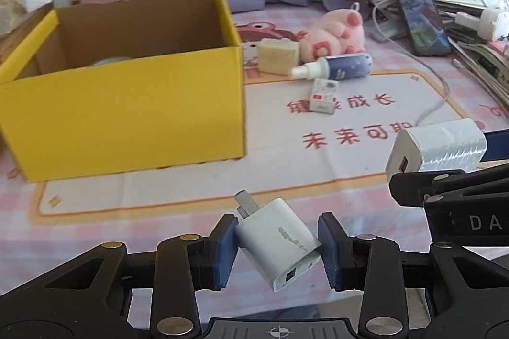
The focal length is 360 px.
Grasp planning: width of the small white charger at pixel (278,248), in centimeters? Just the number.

2.5

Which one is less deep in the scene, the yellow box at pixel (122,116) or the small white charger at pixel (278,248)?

small white charger

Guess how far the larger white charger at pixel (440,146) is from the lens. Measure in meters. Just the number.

0.177

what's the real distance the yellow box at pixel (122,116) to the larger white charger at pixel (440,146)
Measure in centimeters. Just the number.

24.6

